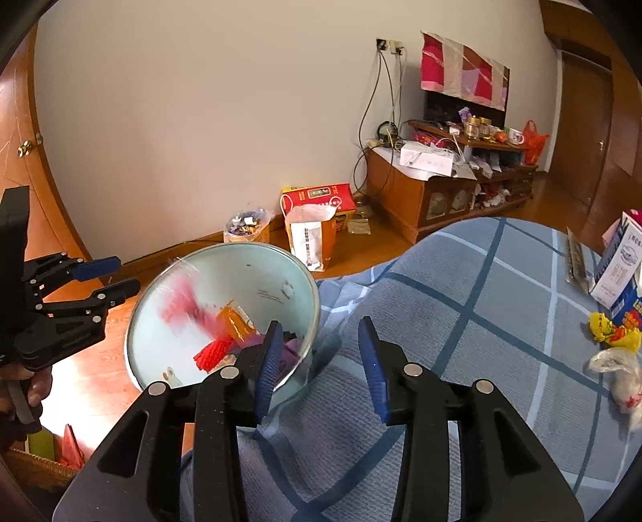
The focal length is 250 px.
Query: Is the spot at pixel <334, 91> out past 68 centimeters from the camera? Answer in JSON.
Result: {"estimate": true}
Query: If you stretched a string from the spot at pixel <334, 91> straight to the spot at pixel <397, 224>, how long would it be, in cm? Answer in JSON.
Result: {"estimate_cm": 79.2}
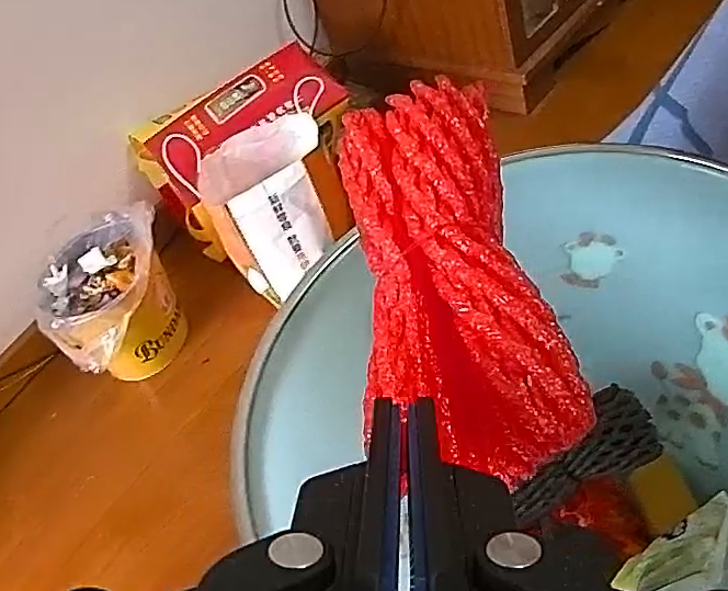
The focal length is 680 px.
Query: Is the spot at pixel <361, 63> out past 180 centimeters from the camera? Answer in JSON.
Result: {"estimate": false}
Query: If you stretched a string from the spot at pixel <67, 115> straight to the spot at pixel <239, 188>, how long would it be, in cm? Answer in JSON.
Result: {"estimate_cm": 40.4}
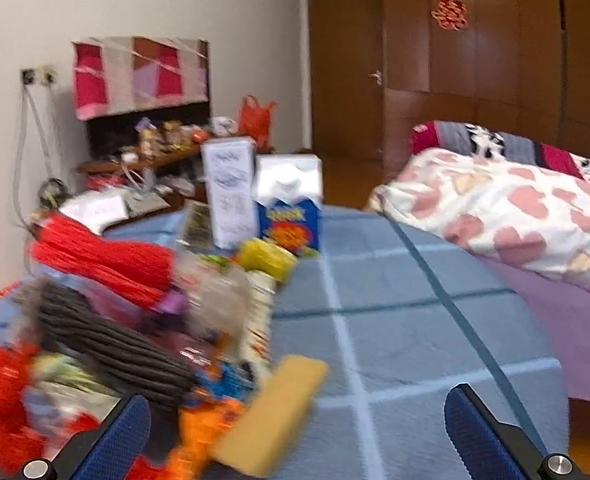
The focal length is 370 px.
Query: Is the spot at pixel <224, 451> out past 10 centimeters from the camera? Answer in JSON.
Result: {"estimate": true}
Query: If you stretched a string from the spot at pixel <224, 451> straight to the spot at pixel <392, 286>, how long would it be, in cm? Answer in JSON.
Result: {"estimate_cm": 23.8}
